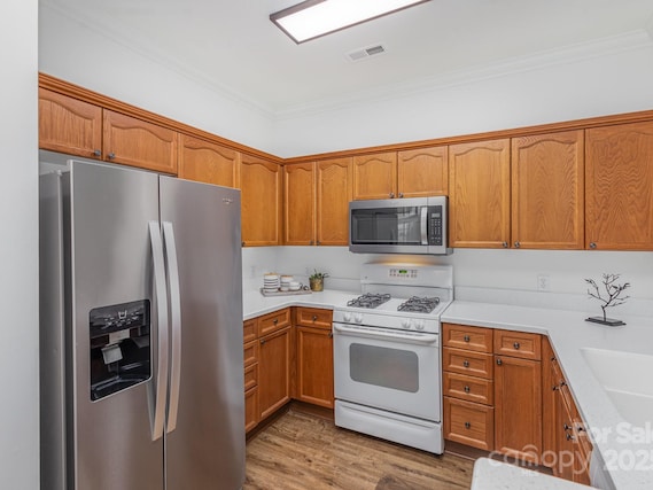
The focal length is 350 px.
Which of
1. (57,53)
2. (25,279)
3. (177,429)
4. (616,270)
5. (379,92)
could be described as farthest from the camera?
(379,92)

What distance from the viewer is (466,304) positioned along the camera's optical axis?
2710 millimetres

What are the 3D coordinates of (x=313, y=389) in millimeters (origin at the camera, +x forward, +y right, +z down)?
(2804, -101, 1147)

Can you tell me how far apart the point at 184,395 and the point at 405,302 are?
1.69m

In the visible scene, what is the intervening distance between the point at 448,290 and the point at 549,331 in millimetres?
881

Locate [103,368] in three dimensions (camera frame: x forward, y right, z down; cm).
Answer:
(136, -86, 48)

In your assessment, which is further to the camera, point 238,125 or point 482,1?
point 238,125

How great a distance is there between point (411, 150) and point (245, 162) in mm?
1335

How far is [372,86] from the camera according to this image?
317 centimetres

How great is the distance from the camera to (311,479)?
6.96 feet

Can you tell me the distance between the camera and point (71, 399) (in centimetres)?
126

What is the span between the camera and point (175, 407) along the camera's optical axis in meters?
1.55

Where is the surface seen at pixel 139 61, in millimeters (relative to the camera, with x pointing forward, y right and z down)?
(2425, -1290, -1266)

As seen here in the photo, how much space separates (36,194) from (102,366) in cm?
70

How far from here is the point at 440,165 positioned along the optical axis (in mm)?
2679

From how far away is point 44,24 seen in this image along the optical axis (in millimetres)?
1913

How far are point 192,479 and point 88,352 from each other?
85cm

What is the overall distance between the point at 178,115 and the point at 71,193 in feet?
5.64

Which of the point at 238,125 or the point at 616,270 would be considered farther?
the point at 238,125

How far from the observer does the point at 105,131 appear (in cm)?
186

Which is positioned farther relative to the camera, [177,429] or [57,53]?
[57,53]

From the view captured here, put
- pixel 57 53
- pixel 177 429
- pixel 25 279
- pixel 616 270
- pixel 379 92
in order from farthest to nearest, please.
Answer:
1. pixel 379 92
2. pixel 616 270
3. pixel 57 53
4. pixel 177 429
5. pixel 25 279

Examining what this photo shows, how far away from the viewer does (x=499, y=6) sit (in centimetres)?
206
